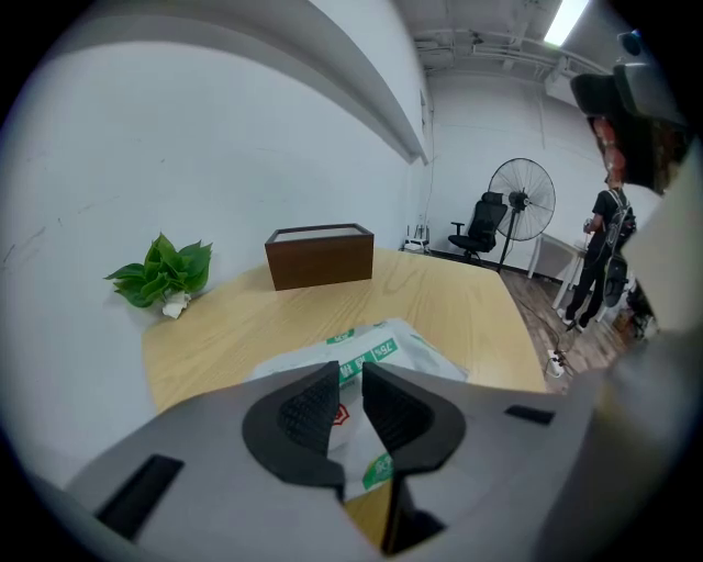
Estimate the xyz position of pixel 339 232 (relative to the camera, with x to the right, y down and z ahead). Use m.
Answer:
(-0.028, -0.123, 0.399)

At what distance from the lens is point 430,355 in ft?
0.45

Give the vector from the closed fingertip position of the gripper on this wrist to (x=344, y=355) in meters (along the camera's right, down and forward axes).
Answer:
(-0.014, 0.007, 0.019)

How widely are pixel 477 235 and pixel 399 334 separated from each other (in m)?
2.63

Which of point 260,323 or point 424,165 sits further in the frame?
point 424,165

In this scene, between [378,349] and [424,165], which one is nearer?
[378,349]

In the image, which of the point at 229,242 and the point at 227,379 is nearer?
the point at 227,379

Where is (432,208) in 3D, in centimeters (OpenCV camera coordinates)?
(128.3, -117.5, 235.0)

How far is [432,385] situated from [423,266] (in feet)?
1.29

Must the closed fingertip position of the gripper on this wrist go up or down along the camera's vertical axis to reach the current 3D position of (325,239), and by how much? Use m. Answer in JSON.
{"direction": "up", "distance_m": 0.130}

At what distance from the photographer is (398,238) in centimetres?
175.7

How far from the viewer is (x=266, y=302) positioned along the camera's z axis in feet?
0.93

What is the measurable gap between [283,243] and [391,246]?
143.8cm

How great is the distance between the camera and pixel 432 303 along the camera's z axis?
27.7 cm

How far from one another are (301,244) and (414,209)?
2.38 meters

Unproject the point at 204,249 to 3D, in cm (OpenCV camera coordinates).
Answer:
(-31.5, -6.9, 28.4)

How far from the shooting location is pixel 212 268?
1.055 ft

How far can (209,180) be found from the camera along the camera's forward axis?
26.3 cm

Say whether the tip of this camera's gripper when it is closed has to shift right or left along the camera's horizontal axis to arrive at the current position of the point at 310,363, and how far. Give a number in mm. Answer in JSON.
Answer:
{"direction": "left", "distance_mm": 43}

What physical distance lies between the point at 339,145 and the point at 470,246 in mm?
2132

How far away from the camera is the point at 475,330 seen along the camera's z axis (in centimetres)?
21.4

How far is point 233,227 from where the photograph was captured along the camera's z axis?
1.138 ft

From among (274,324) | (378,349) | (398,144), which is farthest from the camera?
(398,144)

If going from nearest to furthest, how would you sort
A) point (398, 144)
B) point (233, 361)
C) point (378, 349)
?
1. point (378, 349)
2. point (233, 361)
3. point (398, 144)

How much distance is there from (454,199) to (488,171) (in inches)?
27.46

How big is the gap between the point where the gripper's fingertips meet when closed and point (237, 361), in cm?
17.1

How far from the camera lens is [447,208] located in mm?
2250
